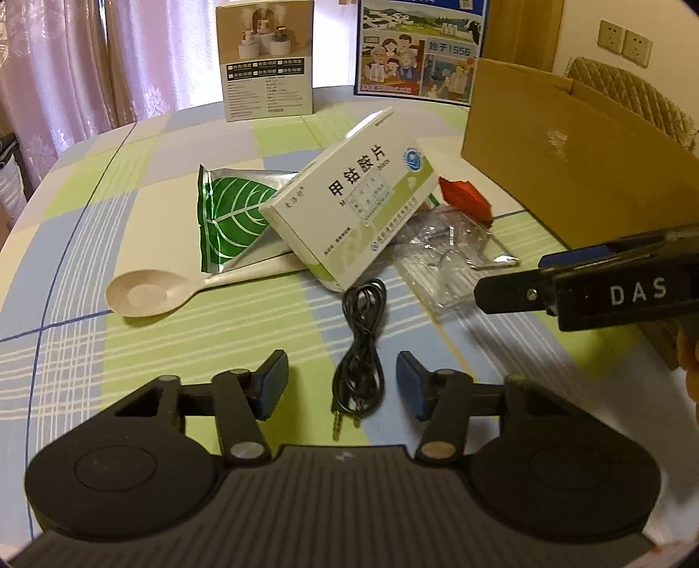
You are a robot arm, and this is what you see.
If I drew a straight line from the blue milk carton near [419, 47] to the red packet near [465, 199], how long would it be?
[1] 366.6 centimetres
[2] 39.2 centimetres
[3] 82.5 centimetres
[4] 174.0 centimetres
[2]
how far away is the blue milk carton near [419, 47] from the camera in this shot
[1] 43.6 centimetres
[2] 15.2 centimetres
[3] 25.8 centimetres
[1]
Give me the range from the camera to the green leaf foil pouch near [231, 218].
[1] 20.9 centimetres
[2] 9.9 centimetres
[1]
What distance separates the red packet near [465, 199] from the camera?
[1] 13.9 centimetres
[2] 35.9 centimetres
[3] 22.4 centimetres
[3]
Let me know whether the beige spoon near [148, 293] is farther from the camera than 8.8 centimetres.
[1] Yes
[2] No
[1]
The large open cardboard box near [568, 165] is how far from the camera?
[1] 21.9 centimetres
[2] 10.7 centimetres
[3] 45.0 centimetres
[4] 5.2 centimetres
[1]
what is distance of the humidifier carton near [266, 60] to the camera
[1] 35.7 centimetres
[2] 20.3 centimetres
[1]
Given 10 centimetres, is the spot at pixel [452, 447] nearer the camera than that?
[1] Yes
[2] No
[1]
